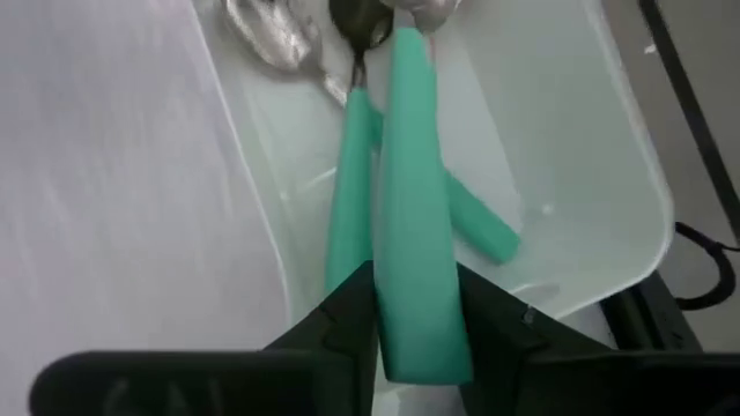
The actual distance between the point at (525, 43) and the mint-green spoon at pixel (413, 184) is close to 4.4 inches.
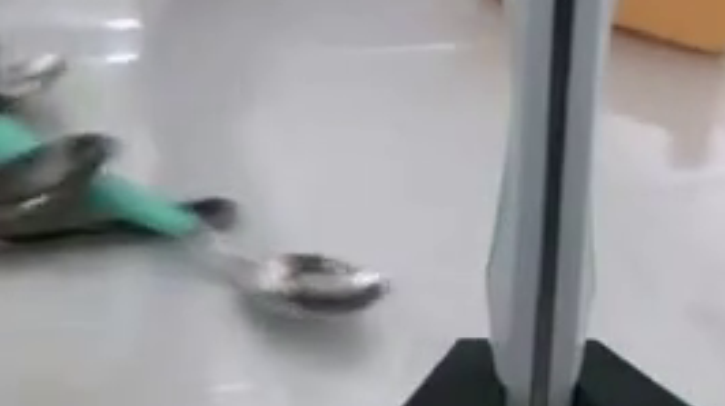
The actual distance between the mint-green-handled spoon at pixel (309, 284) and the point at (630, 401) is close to 9.6 inches.
